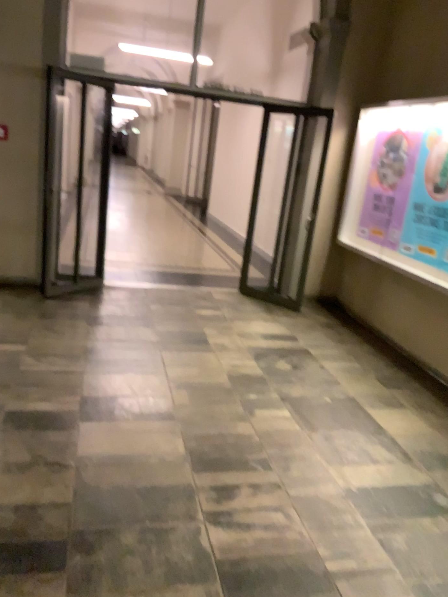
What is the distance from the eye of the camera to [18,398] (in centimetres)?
315

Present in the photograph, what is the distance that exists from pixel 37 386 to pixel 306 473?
5.80 feet

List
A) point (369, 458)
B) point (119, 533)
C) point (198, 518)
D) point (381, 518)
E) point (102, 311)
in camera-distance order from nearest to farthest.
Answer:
point (119, 533) < point (198, 518) < point (381, 518) < point (369, 458) < point (102, 311)

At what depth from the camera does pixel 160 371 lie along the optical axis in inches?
149

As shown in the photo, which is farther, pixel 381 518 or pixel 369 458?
pixel 369 458

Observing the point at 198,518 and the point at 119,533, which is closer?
the point at 119,533

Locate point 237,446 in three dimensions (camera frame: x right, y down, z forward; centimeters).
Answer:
(8, 84, 296)

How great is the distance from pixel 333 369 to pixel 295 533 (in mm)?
2056

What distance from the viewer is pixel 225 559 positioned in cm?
213

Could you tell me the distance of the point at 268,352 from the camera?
4431mm

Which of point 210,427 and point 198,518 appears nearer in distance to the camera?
point 198,518

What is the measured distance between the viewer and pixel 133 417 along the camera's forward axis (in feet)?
10.2

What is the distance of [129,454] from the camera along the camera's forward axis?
9.01 feet

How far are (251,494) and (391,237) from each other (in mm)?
3158

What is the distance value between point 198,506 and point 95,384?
4.41 ft

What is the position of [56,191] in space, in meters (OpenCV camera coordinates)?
(-1.57, -1.00, 4.82)

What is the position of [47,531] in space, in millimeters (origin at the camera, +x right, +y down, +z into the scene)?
(-731, 961, 2149)

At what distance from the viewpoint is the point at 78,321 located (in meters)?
4.54

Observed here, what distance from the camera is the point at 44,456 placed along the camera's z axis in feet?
8.64

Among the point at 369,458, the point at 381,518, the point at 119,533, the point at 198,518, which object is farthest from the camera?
the point at 369,458

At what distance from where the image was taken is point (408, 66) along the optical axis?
480 centimetres

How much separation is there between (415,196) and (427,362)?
148 cm

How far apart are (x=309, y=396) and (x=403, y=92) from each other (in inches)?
120
